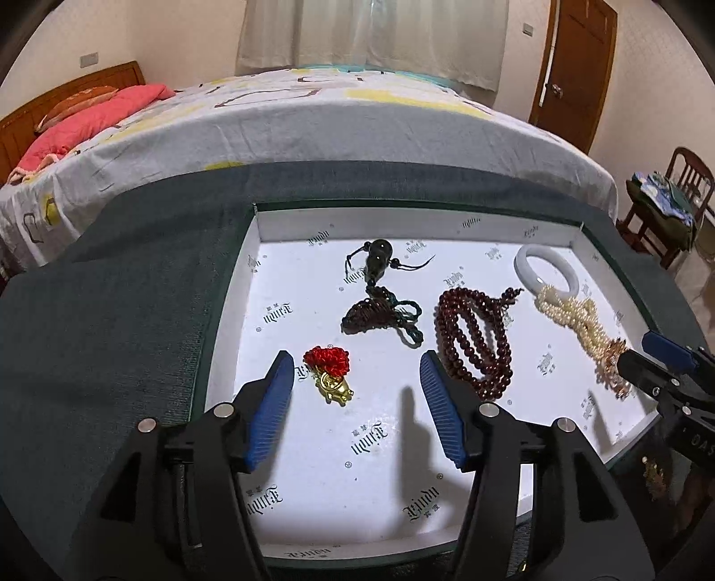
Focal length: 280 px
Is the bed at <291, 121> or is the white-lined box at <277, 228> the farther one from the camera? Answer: The bed
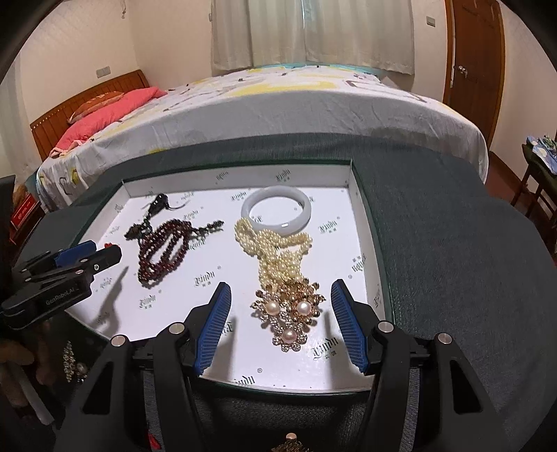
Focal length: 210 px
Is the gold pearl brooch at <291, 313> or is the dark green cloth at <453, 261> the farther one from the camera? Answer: The dark green cloth
